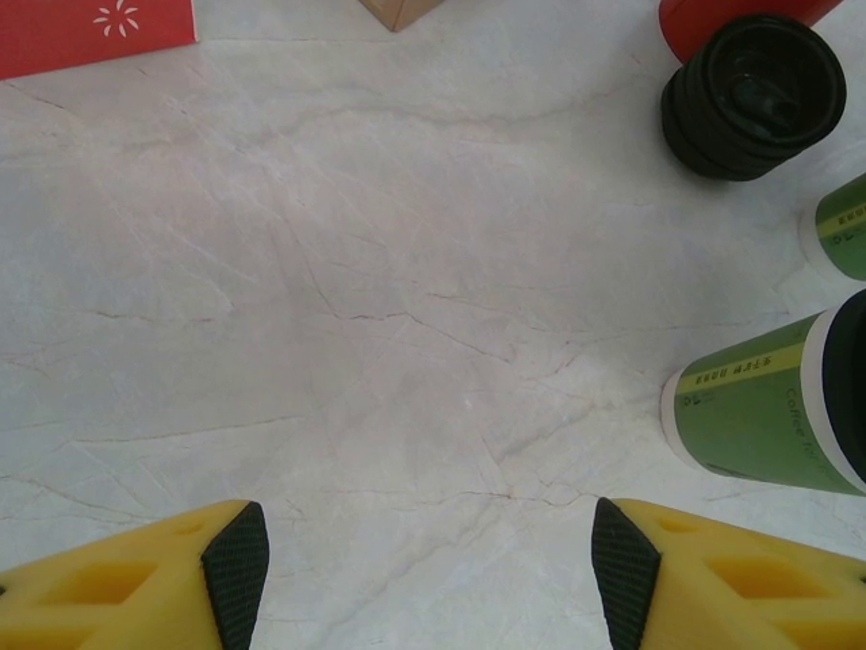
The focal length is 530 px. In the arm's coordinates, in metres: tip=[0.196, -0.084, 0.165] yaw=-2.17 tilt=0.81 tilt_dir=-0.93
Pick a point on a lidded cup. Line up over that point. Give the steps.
Lidded cup: pixel (771, 406)
Spot straight below the gripper: (315, 506)
Error right in the picture: about 0.173 m
Error up in the picture: about 0.039 m
Picture right, in the arm's axes = (cos(yaw), sin(yaw)) = (cos(-2.17), sin(-2.17)) = (-0.564, -0.826)
Picture up, in the arm's axes = (-sin(yaw), cos(yaw)) = (0.826, -0.564)
Move = error right * picture right + error up * picture up = 0.173 * (-0.564, -0.826) + 0.039 * (0.826, -0.564) = (-0.065, -0.165) m
New position = tip + move = (0.196, -0.084) + (-0.065, -0.165) = (0.131, -0.249) m
Length of the move = sqrt((-0.065)^2 + (-0.165)^2) = 0.177 m
Lined up to begin with (within 0.02 m)? 0.177 >= 0.02, so no
